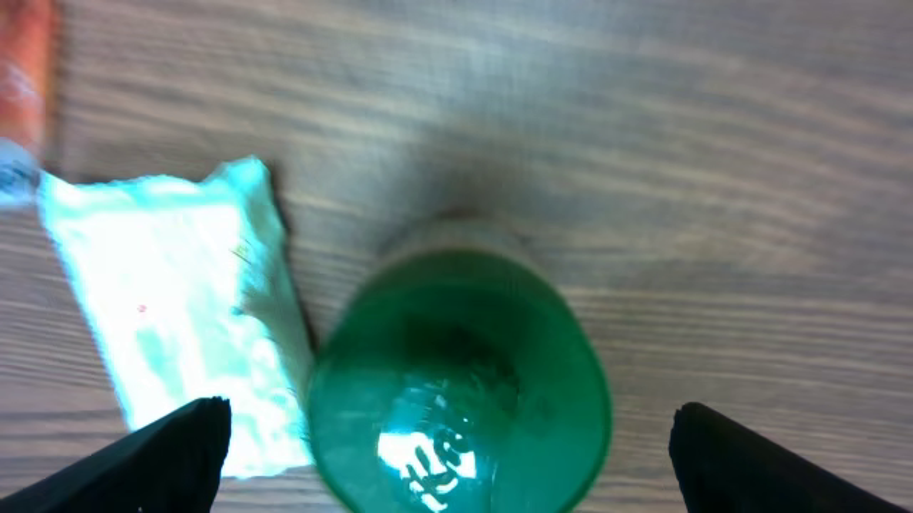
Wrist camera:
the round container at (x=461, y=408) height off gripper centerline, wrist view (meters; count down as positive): -0.012
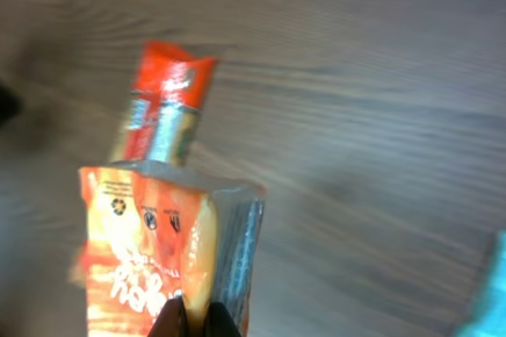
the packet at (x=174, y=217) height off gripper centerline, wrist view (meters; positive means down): -0.023
